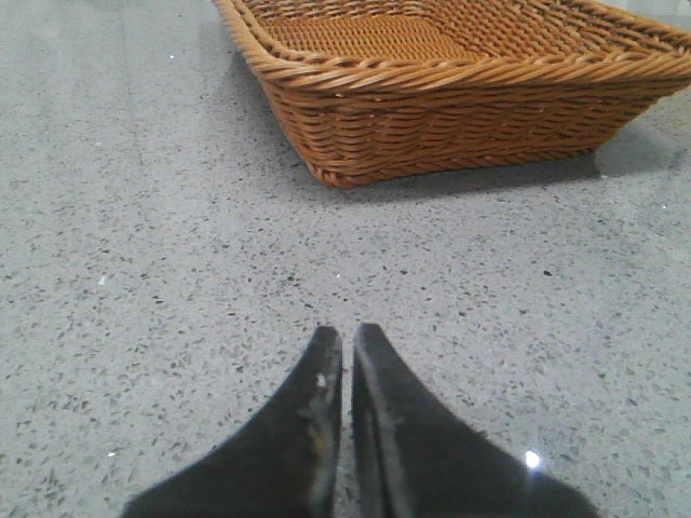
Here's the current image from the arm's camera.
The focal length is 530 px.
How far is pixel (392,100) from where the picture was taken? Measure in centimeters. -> Approximately 21.5 cm.
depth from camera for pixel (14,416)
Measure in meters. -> Approximately 0.150 m.
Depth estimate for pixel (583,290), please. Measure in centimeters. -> Approximately 21.0 cm.
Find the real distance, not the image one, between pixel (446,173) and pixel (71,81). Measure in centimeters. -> Approximately 25.5 cm.
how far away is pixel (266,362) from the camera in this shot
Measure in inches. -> Approximately 6.7 in.
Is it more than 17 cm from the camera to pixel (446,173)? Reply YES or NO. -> YES.
